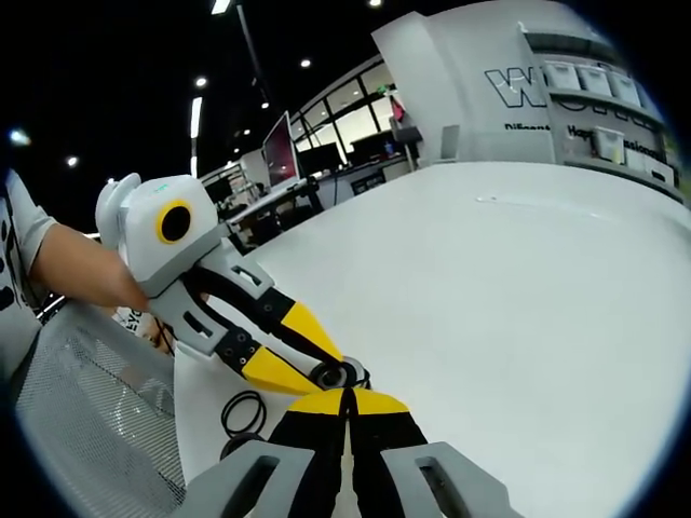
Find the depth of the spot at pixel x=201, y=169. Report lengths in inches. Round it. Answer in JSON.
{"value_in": 160}
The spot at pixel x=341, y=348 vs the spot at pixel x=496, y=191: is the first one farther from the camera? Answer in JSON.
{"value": false}
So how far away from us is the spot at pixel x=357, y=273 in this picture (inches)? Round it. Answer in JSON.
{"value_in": 11}
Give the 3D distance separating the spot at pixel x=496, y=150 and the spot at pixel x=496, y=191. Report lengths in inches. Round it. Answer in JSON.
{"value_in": 33}
